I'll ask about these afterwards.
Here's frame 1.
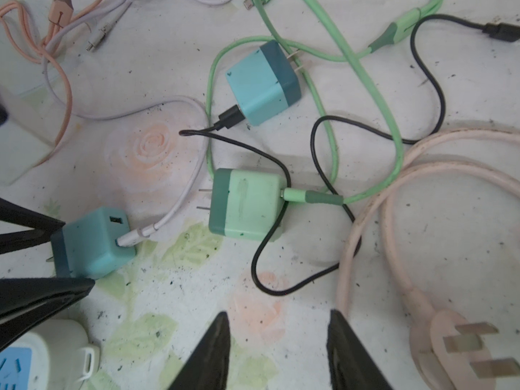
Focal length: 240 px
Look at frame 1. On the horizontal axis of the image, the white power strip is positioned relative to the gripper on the left.
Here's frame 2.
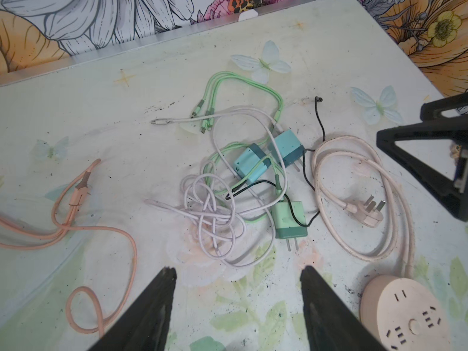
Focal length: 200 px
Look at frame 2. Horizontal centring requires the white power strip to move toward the left.
